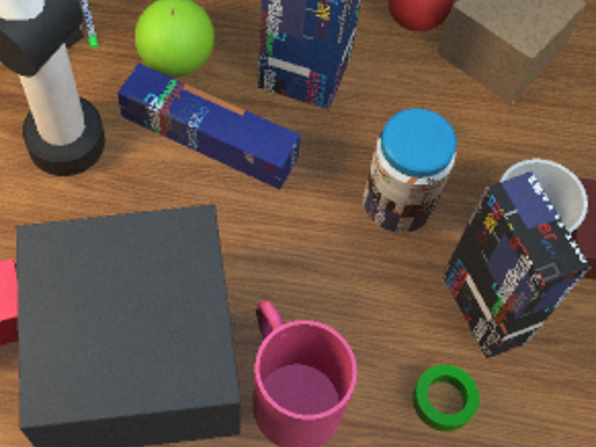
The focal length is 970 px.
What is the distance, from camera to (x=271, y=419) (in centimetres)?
73.7

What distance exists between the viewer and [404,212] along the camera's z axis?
0.840 metres

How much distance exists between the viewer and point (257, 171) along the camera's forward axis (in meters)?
0.883

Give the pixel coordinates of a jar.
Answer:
(410,169)

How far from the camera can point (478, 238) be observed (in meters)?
0.764

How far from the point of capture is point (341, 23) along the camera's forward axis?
31.97 inches

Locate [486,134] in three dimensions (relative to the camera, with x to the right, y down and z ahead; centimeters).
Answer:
(17.7, -8.5, 93.3)

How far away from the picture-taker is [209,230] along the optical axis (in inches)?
30.07

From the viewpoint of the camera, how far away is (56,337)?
2.357 feet

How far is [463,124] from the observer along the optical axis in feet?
3.074

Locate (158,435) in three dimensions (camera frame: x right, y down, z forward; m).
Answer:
(-0.109, 0.166, 0.760)
